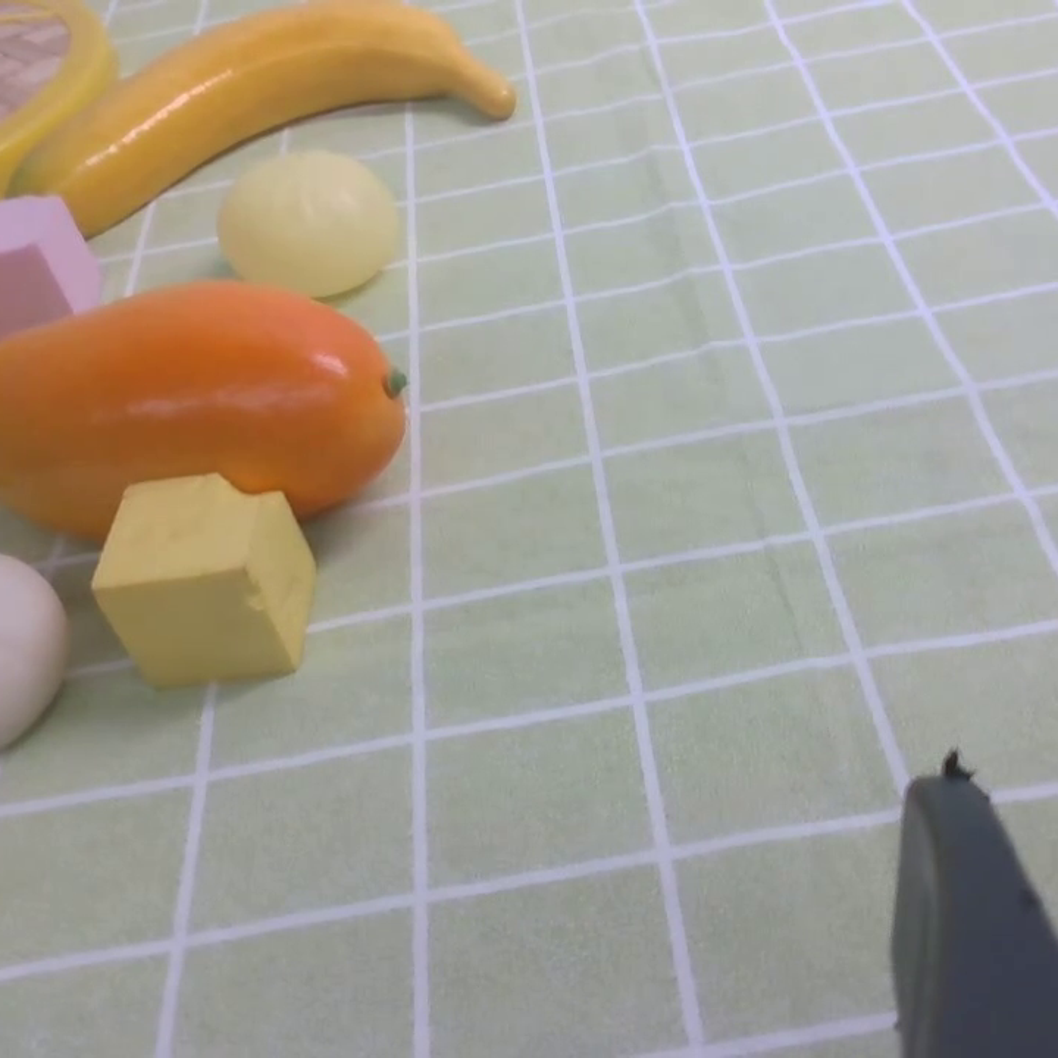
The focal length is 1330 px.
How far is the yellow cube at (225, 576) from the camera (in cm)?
32.2
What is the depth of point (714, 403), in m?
0.362
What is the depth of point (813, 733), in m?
0.281
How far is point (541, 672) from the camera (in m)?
0.305
